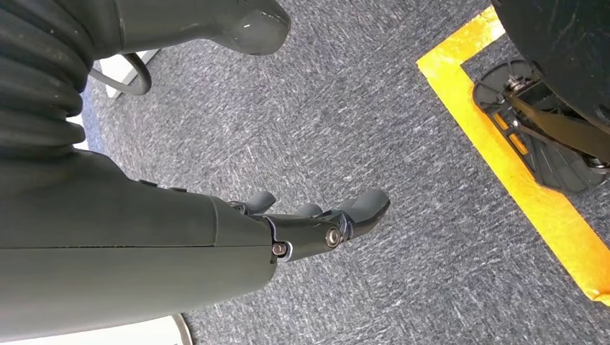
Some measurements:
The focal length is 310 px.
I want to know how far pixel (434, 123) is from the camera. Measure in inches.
24.8 inches
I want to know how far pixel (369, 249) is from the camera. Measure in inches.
27.0 inches
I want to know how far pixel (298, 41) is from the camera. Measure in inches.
31.5 inches
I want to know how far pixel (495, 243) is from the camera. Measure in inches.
22.3 inches
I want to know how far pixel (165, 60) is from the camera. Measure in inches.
42.1 inches
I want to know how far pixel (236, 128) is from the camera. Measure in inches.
35.5 inches
